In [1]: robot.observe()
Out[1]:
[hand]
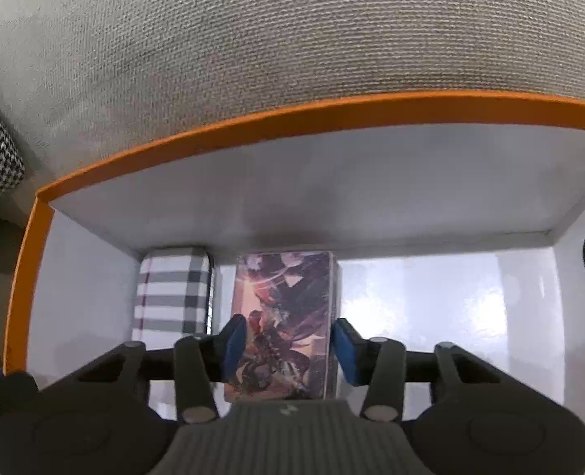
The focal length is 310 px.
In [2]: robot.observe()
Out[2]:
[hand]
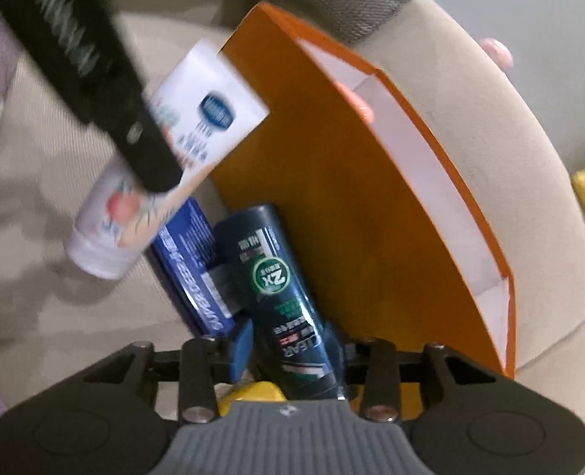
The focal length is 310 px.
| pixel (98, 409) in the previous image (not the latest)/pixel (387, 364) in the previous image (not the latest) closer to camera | Pixel (98, 409) in the previous image (not the latest). |
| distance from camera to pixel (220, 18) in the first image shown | 0.095 metres. |
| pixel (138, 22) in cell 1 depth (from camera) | 0.094 metres. |
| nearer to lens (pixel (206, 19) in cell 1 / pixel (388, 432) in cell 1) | Pixel (388, 432) in cell 1. |
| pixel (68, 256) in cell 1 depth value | 0.140 metres. |
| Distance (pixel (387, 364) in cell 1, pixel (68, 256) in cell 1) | 0.162 metres. |
